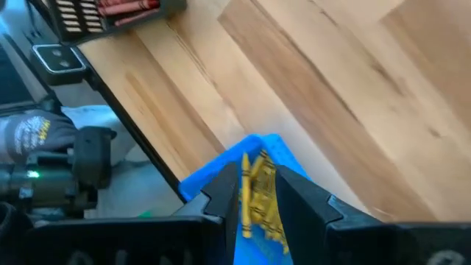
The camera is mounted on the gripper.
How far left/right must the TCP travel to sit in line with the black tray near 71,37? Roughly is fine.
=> Left 20 cm
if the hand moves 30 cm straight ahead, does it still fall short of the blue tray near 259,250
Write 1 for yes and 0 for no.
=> 0
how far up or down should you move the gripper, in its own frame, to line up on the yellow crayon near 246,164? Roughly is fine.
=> Down 7 cm
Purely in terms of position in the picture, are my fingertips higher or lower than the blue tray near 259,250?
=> Higher
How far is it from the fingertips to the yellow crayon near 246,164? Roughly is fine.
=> About 15 cm
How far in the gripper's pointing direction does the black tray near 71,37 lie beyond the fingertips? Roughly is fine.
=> About 19 cm
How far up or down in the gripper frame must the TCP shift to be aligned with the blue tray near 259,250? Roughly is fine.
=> Down 16 cm
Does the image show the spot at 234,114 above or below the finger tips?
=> Above
